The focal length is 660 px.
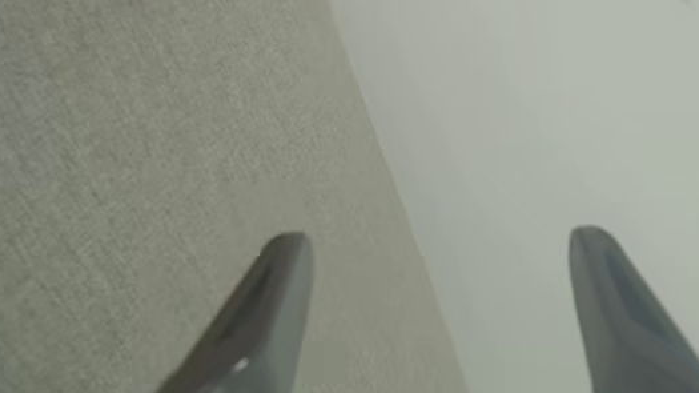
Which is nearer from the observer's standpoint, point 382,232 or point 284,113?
point 284,113

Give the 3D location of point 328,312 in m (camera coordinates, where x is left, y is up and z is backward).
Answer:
(0.009, -0.054, -0.309)

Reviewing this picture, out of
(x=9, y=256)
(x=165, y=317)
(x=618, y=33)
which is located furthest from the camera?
(x=618, y=33)

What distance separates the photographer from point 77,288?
0.627 ft

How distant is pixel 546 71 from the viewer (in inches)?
23.47

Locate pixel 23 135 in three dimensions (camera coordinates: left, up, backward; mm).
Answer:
(84, 16, -186)

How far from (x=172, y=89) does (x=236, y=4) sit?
0.234 ft

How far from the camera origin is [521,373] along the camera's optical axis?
0.759 meters

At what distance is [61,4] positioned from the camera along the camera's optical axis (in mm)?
206

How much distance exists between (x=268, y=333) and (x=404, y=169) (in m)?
0.597

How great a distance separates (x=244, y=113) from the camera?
28.2 cm

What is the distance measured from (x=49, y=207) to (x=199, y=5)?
0.113 m

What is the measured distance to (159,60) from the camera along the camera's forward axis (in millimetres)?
240

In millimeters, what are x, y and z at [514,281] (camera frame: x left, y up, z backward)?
(-182, -95, -705)

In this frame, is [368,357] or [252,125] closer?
[252,125]

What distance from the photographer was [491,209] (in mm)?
674

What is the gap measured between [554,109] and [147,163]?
471 mm

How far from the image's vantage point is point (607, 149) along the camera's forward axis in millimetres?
611

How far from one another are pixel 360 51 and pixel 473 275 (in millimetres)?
271

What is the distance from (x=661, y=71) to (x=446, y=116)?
209 mm

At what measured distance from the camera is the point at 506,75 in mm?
608

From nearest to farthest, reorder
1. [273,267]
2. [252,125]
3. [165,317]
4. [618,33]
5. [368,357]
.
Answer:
1. [273,267]
2. [165,317]
3. [252,125]
4. [368,357]
5. [618,33]

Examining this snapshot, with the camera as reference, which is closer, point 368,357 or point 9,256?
point 9,256
